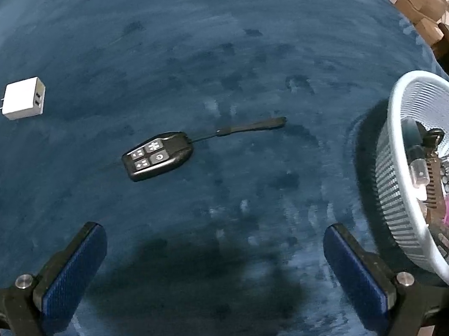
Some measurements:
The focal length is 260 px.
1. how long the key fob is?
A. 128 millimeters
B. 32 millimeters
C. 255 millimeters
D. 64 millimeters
D.
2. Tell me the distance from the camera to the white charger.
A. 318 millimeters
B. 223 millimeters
B.
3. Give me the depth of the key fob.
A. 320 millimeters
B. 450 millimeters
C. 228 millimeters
C.
